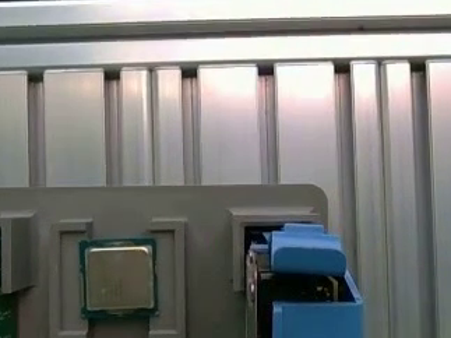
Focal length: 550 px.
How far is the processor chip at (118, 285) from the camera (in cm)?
26.0
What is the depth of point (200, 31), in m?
0.291
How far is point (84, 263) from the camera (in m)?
0.263
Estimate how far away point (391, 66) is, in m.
0.288
